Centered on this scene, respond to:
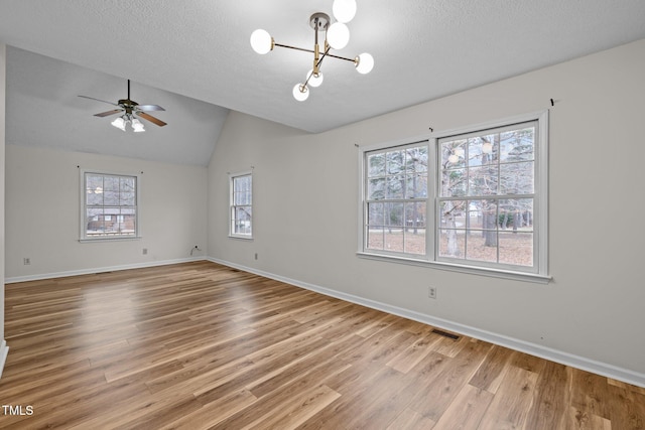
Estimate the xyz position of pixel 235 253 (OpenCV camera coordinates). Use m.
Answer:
(-1.88, 0.83, 6.22)

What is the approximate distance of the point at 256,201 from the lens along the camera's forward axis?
18.4 ft

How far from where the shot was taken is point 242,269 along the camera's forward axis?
5.96 metres

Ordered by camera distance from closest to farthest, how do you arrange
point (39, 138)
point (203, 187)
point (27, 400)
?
point (27, 400) → point (39, 138) → point (203, 187)

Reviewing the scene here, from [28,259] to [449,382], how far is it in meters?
6.70

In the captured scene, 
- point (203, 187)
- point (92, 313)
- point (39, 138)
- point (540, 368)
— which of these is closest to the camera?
point (540, 368)

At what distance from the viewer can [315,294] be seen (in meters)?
4.27

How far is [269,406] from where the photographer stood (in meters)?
1.82

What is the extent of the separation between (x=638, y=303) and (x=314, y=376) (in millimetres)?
2418

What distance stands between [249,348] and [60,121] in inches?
203

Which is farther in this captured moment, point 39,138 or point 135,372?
point 39,138

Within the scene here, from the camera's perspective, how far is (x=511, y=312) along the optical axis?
8.64ft

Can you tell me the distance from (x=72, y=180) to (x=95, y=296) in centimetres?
267

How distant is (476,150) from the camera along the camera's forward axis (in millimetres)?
2918

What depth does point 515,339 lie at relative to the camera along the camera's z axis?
2598mm

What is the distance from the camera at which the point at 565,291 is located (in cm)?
238

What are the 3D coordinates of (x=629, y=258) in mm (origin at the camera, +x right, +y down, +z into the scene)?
(2259, 319, 2121)

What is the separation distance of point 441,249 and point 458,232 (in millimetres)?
257

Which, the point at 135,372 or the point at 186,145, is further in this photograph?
the point at 186,145

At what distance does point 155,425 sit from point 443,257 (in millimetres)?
2826

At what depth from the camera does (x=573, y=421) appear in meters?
1.70

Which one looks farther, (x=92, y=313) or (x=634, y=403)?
(x=92, y=313)

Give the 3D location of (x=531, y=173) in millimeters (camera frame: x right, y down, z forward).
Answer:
(1888, -373, 2602)
